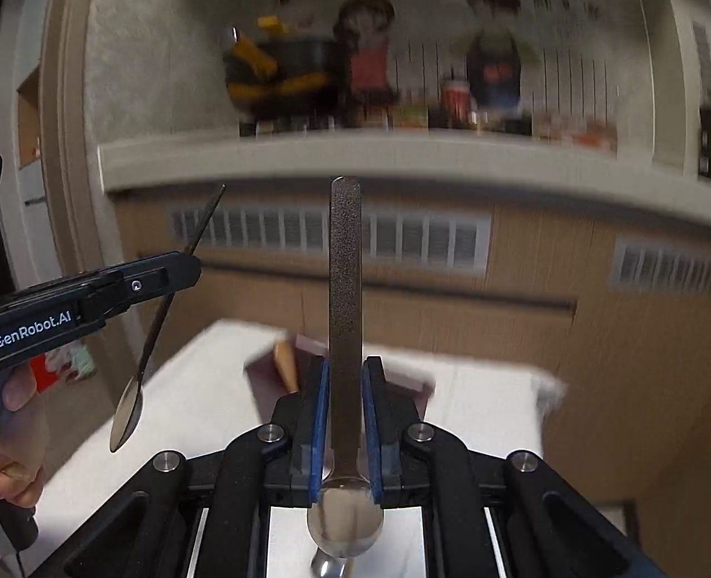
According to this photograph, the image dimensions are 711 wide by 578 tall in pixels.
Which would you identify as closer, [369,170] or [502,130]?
[369,170]

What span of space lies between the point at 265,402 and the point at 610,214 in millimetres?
497

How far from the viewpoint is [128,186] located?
1.901ft

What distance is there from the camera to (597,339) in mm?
436

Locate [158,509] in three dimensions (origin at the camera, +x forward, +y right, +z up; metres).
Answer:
(0.051, -0.040, -0.046)

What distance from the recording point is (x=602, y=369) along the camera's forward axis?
449 mm

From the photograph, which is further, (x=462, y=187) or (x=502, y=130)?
(x=502, y=130)

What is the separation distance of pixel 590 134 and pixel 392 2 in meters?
0.703

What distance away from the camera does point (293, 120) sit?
0.681 meters

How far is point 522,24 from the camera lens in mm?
670

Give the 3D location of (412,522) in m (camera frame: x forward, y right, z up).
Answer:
(0.279, 0.058, -0.232)

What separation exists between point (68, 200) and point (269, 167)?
0.495 m

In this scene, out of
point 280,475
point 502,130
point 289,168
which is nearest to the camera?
point 280,475

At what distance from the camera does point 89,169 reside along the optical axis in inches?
21.98

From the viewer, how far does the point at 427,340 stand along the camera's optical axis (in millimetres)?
531

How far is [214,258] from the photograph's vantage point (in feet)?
1.984

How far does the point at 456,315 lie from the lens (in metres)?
0.499

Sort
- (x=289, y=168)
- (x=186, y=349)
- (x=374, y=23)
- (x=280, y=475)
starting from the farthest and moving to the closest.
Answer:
(x=374, y=23), (x=186, y=349), (x=289, y=168), (x=280, y=475)

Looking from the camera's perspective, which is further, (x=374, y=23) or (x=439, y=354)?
(x=374, y=23)

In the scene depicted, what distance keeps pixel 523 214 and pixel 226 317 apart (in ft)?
1.854

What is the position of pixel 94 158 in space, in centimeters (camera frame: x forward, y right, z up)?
(56.3, -58.7, 28.9)

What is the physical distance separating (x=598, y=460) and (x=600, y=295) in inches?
15.74

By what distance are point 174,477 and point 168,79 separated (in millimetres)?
1005
